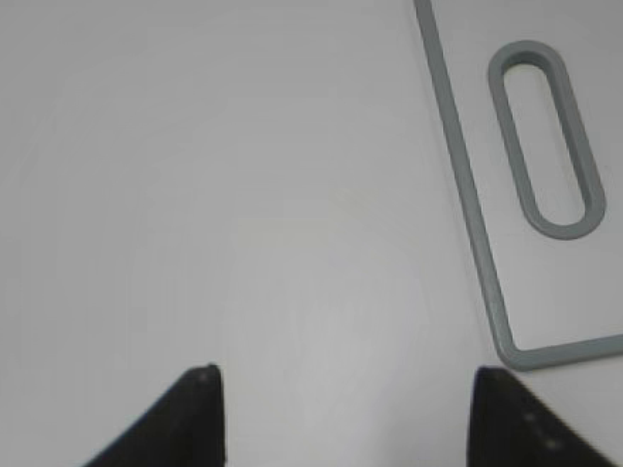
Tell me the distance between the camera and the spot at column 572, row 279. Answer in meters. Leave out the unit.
0.331
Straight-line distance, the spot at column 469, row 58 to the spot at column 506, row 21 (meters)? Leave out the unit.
0.029
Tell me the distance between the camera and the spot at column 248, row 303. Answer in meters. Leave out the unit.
0.358
